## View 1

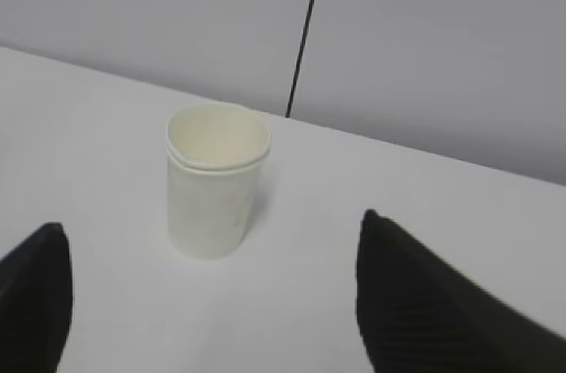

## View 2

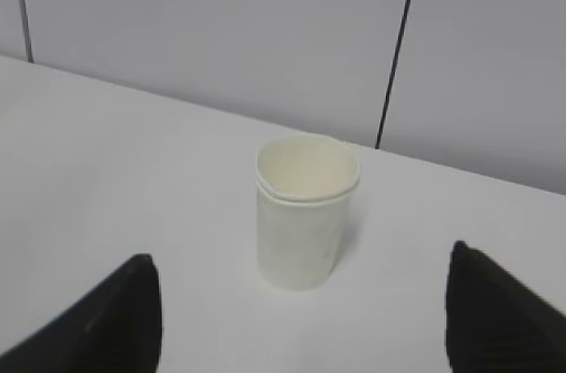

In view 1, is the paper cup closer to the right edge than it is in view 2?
No
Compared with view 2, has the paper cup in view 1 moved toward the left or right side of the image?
Left
